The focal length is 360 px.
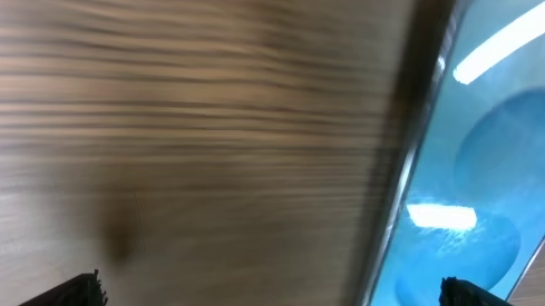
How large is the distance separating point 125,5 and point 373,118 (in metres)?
0.066

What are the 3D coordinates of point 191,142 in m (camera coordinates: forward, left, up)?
(0.090, 0.020, 0.002)

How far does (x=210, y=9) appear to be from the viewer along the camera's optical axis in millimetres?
77

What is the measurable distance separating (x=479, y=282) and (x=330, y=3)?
0.121 m

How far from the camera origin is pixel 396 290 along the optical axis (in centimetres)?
12.8

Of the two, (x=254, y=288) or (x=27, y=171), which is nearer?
(x=27, y=171)

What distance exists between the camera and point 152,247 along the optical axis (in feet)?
0.334

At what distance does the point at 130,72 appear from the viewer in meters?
0.079

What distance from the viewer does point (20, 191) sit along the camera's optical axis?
8.5cm

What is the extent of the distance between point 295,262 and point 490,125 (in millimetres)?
72

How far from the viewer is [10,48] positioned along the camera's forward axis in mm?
72

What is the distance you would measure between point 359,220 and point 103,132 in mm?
80

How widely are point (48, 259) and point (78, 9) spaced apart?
6.5cm

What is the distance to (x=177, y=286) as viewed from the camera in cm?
11.1

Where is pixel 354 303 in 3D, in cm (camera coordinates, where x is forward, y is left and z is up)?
(13.7, -3.2, -5.8)

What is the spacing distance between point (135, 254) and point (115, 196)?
0.80 inches

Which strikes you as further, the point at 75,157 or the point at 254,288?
the point at 254,288

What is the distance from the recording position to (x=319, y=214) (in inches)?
4.36

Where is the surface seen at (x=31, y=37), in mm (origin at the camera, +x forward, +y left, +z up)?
(72, 47, 23)

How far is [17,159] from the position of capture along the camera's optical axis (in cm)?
8.2
